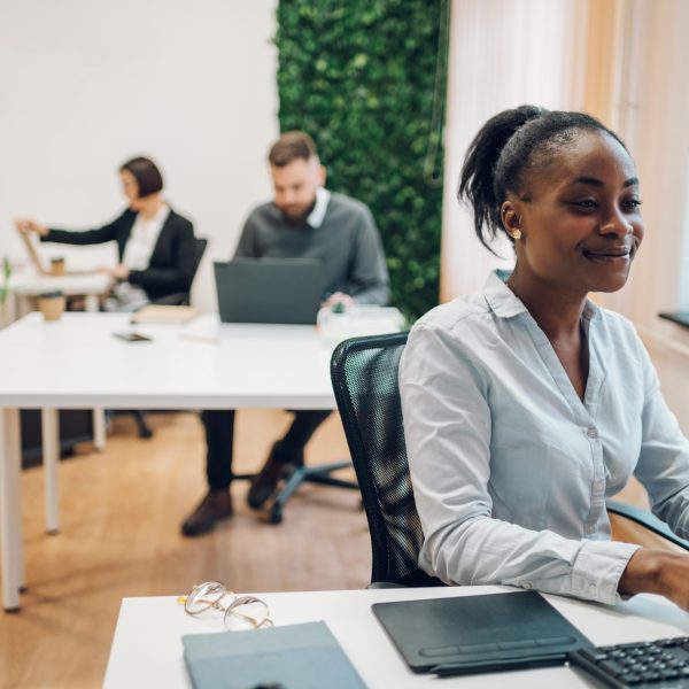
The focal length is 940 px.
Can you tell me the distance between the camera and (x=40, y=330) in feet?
10.0

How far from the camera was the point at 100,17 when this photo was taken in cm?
518

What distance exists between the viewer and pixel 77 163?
5.29 meters

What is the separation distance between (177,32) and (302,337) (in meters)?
2.94

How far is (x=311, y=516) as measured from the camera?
11.6 ft

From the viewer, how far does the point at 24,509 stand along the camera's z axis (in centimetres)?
356

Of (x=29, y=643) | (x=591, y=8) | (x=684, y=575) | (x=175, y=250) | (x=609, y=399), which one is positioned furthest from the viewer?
(x=175, y=250)

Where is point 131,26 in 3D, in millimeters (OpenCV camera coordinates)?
(-1184, -1764, 5203)

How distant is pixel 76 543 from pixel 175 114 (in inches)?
113

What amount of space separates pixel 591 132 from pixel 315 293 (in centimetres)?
167

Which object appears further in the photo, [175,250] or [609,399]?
[175,250]

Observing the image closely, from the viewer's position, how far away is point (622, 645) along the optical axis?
3.39 ft

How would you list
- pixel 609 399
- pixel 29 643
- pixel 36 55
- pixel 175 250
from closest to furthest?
pixel 609 399, pixel 29 643, pixel 175 250, pixel 36 55

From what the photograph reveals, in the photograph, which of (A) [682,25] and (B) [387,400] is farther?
(A) [682,25]

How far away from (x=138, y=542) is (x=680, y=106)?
2.24 metres

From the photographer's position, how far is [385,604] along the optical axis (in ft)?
3.81

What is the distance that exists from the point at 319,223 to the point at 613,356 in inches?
94.1

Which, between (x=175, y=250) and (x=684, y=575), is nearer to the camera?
(x=684, y=575)

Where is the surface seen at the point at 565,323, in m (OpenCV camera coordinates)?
(0.36, -0.03, 1.53)

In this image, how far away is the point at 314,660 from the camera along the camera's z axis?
102cm

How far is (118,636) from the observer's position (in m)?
1.09

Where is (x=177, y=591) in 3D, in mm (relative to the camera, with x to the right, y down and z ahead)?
(-514, 761, 2881)

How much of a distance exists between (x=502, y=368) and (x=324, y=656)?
21.7 inches
